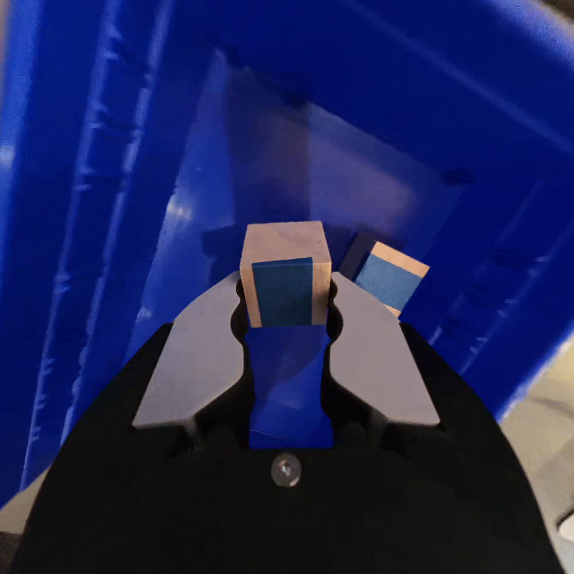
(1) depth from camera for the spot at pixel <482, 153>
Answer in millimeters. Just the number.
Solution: 135
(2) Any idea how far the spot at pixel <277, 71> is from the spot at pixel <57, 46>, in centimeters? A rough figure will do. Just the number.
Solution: 11
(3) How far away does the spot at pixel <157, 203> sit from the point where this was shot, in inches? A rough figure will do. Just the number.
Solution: 6
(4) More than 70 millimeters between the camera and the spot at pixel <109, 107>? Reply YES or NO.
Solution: YES.
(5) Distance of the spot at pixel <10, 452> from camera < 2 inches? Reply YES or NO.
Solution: NO.
